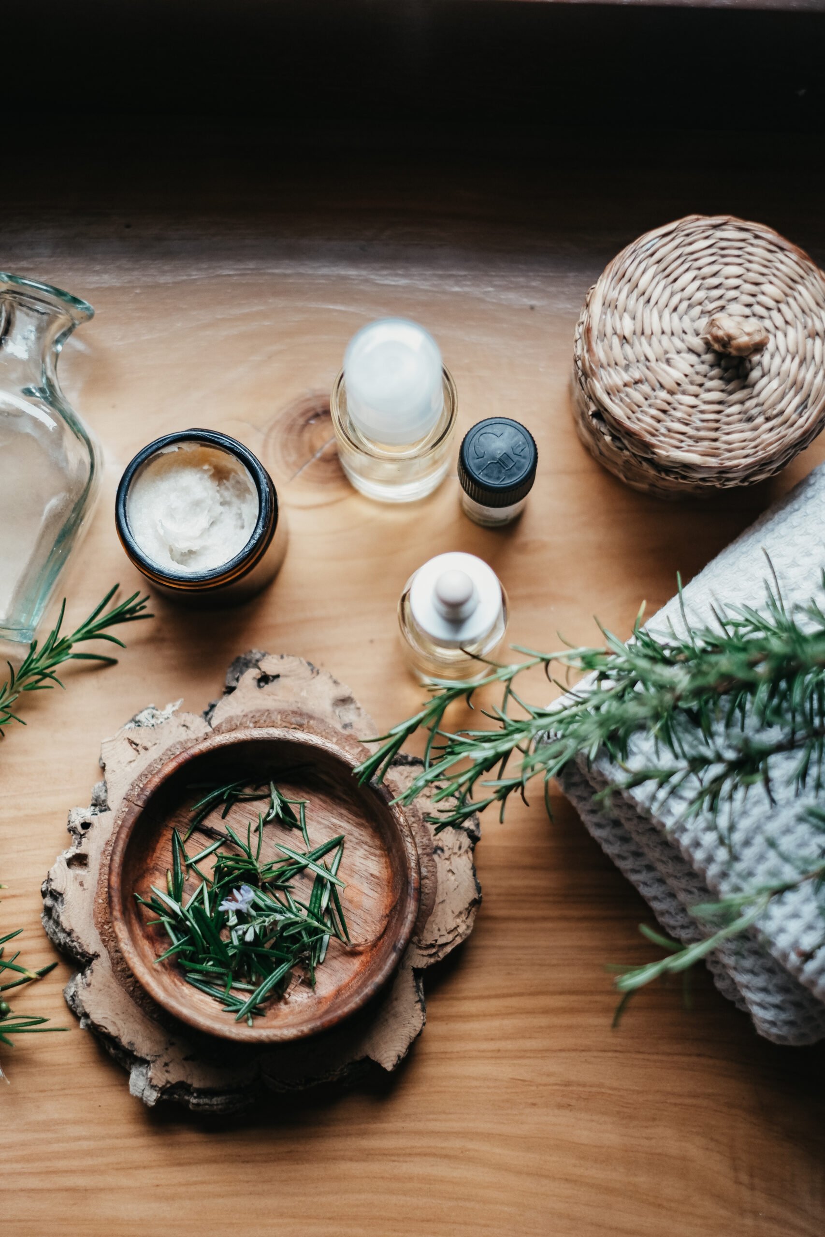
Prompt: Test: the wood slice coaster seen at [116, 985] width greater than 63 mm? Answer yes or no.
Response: yes

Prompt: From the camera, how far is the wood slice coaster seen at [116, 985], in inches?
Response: 17.1 in

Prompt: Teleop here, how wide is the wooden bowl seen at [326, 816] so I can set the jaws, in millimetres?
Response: 116 mm

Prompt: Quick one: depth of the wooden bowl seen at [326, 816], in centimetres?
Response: 44.9 cm

